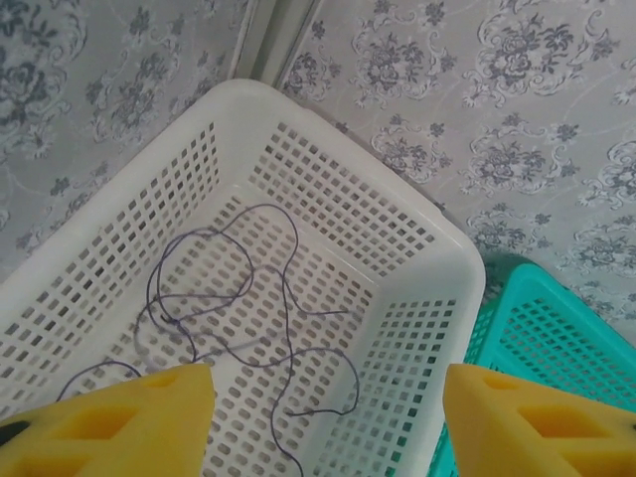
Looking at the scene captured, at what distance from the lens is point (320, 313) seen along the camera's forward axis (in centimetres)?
36.5

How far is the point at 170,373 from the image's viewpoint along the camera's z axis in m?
0.08

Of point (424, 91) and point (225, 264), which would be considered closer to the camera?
point (424, 91)

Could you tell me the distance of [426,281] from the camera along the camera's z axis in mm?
347

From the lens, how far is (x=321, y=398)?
0.34 meters

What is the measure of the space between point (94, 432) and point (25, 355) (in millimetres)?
207

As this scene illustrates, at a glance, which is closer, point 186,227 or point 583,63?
point 583,63

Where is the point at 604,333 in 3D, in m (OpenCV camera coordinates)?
(0.267, 0.089, 0.365)

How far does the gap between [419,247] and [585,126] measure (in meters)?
0.15

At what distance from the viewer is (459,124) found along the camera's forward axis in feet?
0.94

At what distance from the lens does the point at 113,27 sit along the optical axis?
0.15 metres

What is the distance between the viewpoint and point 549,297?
359mm

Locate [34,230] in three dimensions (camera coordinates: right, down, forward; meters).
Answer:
(-0.146, -0.005, 0.195)

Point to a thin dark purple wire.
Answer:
(283, 310)

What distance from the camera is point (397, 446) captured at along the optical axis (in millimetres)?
264

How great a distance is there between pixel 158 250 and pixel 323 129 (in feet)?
0.55

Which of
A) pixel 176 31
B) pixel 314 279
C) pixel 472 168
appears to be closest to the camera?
pixel 176 31

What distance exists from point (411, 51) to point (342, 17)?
0.05 m
